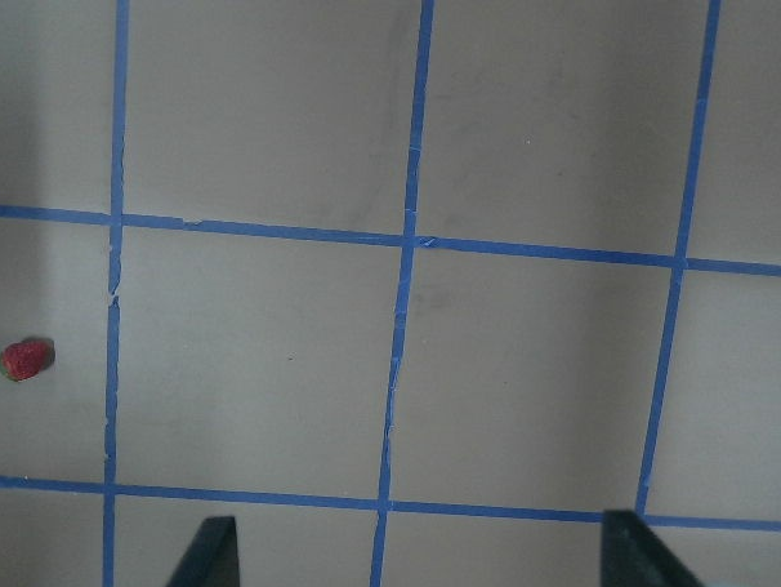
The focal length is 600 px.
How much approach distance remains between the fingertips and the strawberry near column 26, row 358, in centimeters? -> Around 32.2 cm.
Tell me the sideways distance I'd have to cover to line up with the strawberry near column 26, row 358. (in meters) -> Left: 0.295 m.
